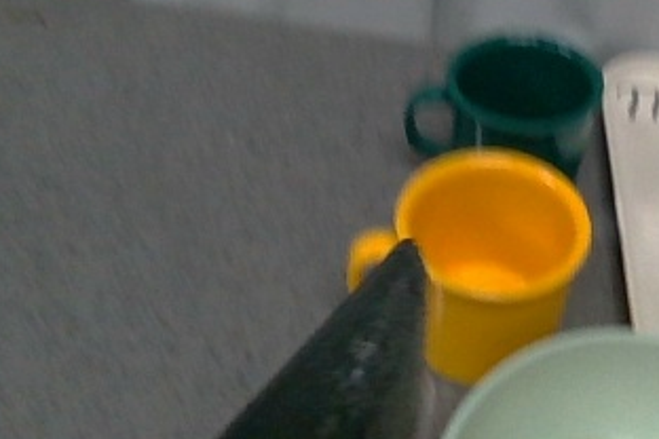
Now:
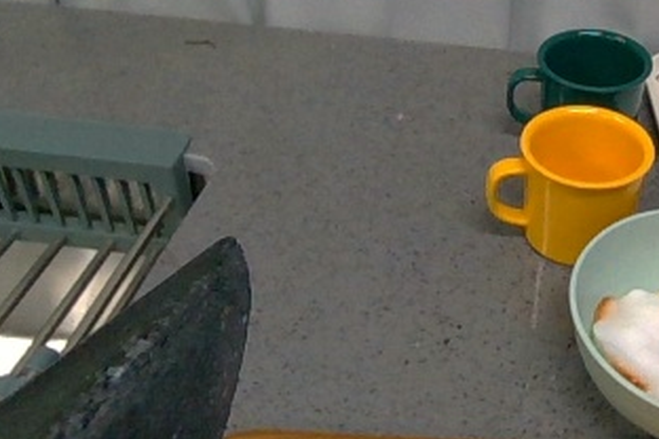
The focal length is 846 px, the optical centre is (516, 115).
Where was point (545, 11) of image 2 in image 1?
[480, 0]
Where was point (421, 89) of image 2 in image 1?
[306, 97]
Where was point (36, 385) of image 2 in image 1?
on the gripper
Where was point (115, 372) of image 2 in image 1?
on the gripper
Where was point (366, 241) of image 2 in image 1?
[180, 333]
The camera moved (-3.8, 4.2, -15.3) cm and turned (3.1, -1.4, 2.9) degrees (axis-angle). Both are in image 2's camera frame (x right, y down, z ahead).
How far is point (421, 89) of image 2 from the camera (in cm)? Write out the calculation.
Same point in image 1: (306, 97)
Lens distortion: small
Corrected for the turn = (306, 97) rotated by (-3.1, 1.4, -2.9) degrees = (328, 153)
Disparity in x = 328 - 421 = -93 px
Pixels from centre = 328 - 516 = -188 px
Depth = (focal length × move right - pixels from centre × move ahead) / disparity = (846 × (-3.8) - (-188) × (-15.3)) / (-93) = (-3214.8 - 2876.4) / (-93) = -6091.2 / (-93) = 65.5 cm
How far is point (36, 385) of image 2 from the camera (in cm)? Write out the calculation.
Same point in image 1: it moves with the camera, so can't triangulate
Depth ≈ 7.2 cm
